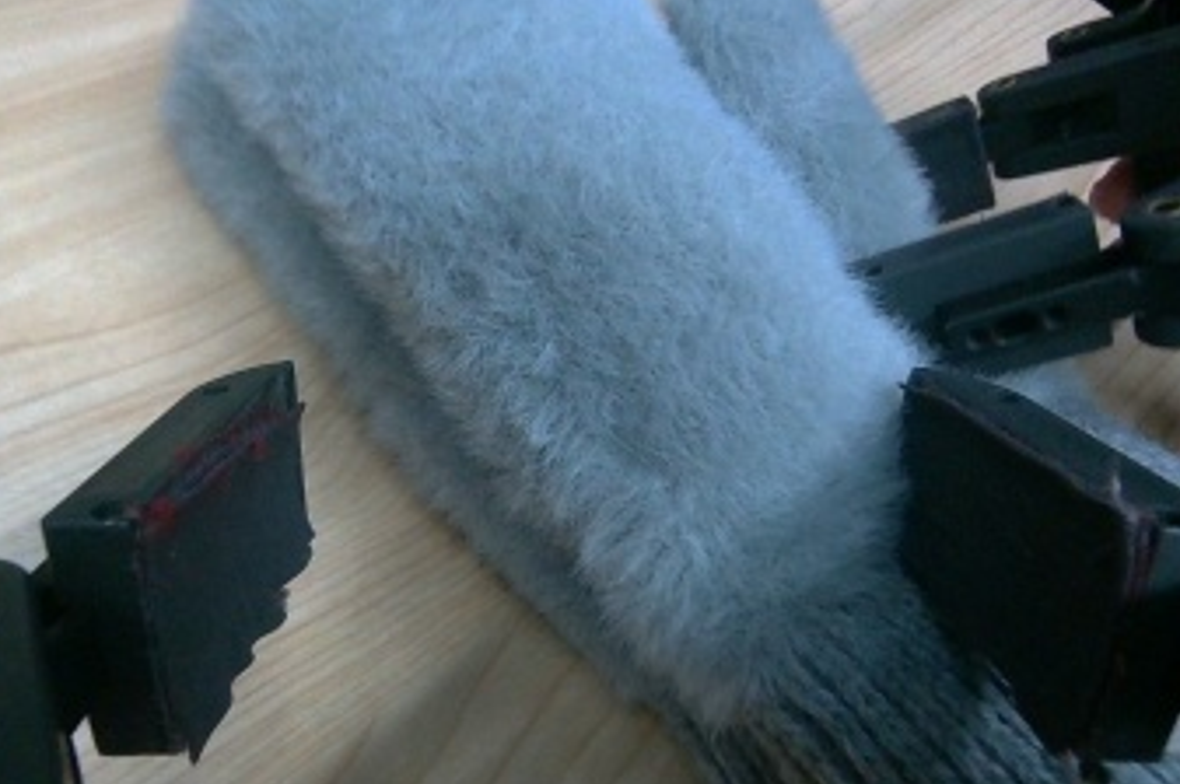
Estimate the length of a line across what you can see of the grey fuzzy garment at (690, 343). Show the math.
True span ≈ 11.4 cm
Edges: (449, 517), (919, 180)
Apparent span = √((919 − 449)² + (517 − 180)²) = 578 px
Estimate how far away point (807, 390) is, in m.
0.101
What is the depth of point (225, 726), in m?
0.110
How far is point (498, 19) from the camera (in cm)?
12.5
